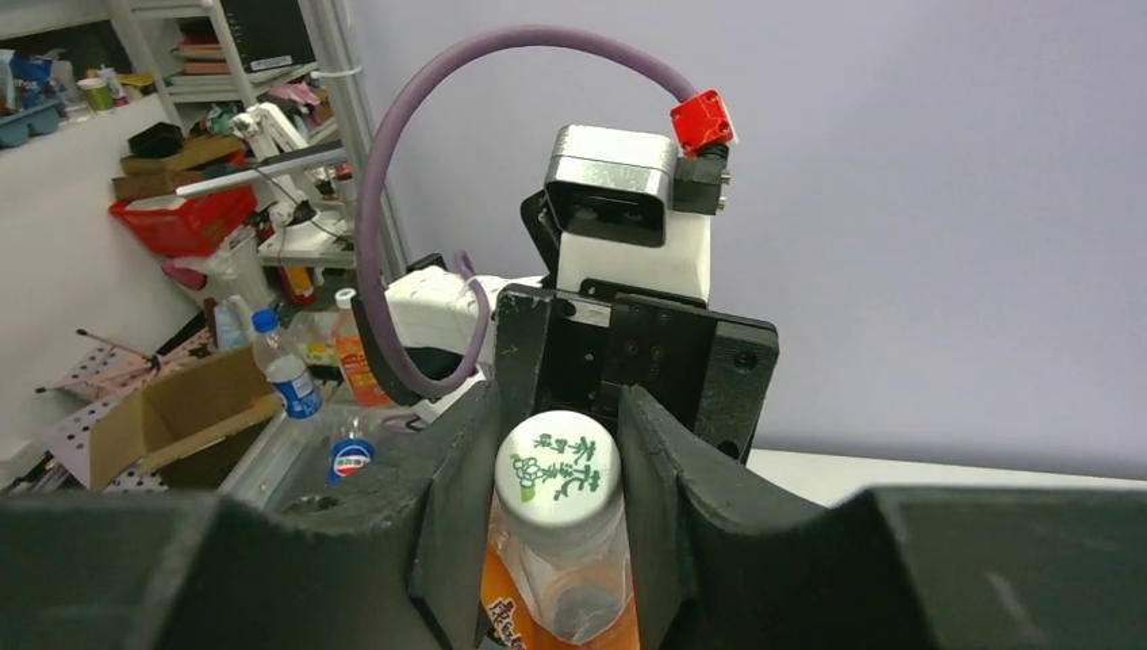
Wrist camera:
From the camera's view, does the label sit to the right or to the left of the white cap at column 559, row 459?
left
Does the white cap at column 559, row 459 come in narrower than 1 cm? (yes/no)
no
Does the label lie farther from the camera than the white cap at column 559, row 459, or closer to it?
farther
